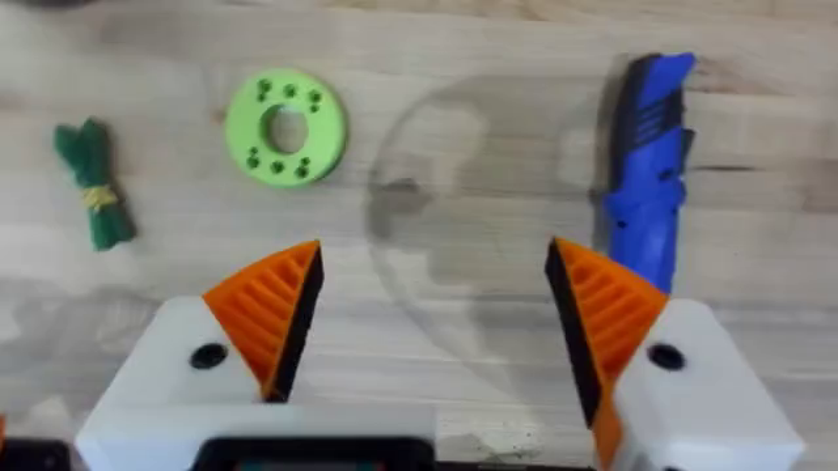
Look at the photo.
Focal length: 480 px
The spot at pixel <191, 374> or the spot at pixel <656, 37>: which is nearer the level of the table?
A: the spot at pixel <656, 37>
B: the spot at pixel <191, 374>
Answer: A
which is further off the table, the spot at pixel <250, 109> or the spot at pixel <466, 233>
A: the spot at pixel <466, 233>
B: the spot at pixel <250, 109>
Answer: B
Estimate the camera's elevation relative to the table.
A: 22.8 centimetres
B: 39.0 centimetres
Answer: B
